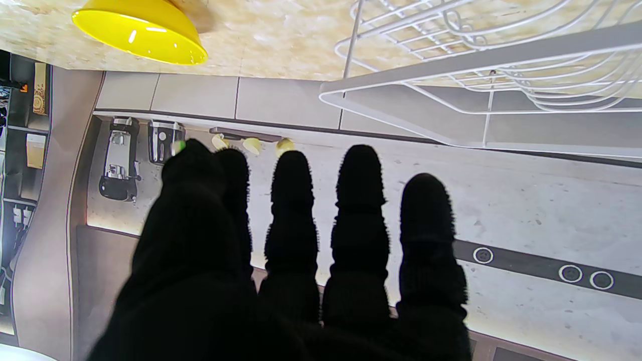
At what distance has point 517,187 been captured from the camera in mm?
471

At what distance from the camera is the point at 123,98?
27.63 inches

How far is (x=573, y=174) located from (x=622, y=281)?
0.187 m

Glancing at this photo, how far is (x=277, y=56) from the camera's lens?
17.35 inches

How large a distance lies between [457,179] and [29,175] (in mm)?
1226

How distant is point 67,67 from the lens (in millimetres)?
739

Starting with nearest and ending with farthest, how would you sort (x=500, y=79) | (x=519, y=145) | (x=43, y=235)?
(x=500, y=79)
(x=519, y=145)
(x=43, y=235)

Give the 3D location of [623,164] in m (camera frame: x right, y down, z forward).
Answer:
(0.501, -0.036, 0.421)

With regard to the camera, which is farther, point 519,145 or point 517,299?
point 517,299

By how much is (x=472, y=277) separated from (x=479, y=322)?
85 millimetres

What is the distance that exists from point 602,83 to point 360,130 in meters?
0.324

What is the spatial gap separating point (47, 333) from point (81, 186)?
1.572ft

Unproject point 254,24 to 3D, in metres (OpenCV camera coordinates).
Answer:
(-0.064, -0.204, 0.343)

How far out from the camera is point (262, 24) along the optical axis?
13.38 inches

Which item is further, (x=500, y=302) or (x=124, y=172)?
(x=124, y=172)

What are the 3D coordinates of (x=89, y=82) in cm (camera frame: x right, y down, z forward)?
(-61.0, -29.4, 76.6)

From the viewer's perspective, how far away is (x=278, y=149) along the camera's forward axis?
58.9 centimetres

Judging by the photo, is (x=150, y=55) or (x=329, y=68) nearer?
(x=150, y=55)

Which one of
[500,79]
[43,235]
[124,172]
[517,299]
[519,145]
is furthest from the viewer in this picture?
[43,235]

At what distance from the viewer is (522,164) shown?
0.465 meters

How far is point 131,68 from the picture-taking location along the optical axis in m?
0.650

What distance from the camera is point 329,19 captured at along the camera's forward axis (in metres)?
0.303

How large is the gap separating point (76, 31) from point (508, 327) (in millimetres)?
917
